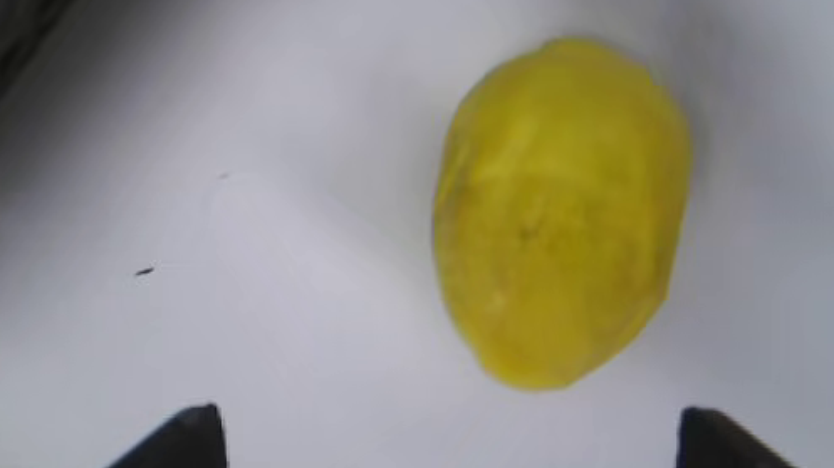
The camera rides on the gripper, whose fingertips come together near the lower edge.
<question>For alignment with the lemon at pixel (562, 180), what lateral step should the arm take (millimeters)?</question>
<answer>right by 22 mm</answer>
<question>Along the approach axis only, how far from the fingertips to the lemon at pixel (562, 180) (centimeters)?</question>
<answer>~4.8 cm</answer>
